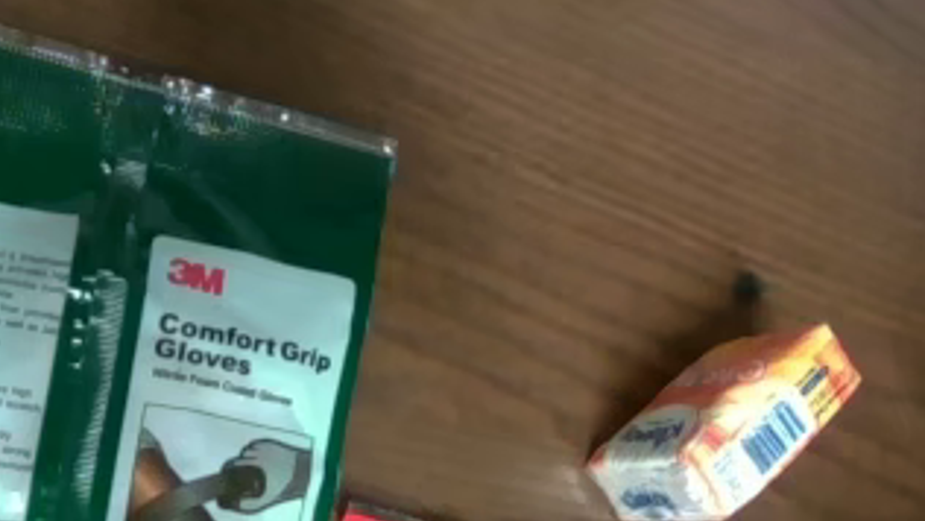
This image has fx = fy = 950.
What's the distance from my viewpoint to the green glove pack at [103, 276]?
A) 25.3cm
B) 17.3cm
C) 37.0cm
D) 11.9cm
A)

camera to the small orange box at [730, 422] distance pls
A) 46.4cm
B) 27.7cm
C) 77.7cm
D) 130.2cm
B)

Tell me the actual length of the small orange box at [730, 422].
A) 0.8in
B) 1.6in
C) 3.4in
C)

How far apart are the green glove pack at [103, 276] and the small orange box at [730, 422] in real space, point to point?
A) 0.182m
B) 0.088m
A)

